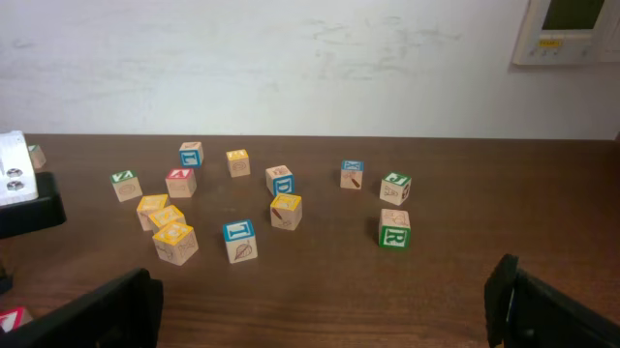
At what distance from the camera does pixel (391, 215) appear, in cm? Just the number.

34.9

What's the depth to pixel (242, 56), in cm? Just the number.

55.9

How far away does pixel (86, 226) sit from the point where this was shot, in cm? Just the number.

38.5

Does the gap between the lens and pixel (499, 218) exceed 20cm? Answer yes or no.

Yes

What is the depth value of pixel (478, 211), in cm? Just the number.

40.8

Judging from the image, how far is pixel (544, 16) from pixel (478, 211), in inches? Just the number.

14.2

